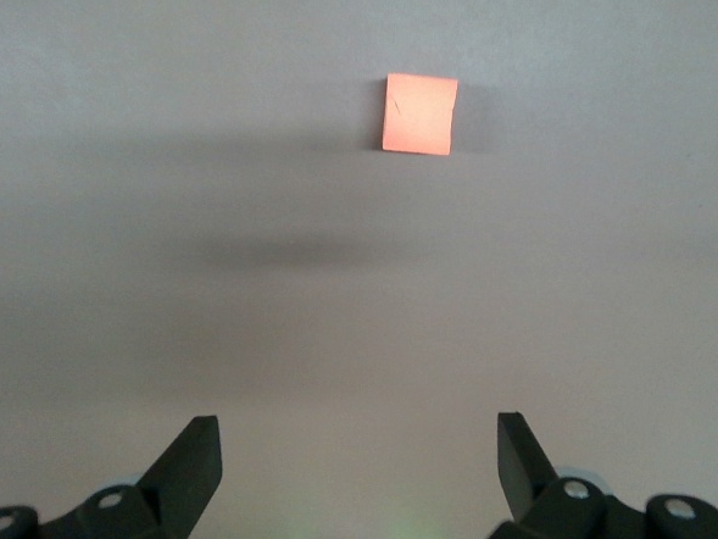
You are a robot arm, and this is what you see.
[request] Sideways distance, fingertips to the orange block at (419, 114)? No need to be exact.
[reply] right: 4 centimeters
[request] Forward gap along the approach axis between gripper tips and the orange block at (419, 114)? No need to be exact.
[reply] approx. 27 centimeters
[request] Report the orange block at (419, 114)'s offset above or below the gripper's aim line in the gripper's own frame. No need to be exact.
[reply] up: 15 centimeters
